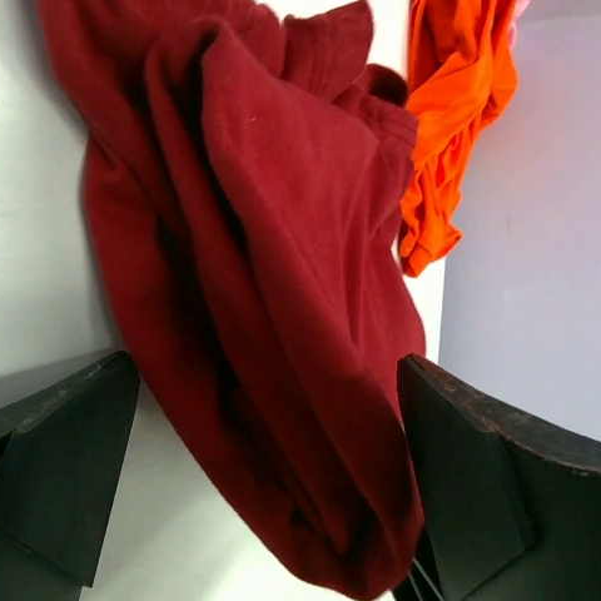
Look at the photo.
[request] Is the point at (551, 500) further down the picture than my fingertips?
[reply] Yes.
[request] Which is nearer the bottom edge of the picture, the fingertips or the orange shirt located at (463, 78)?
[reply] The fingertips are closer to the bottom edge than the orange shirt located at (463, 78).
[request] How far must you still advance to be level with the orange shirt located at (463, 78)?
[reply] Looks like 0.299 m.
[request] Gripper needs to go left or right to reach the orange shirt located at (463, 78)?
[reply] Right, that's it.
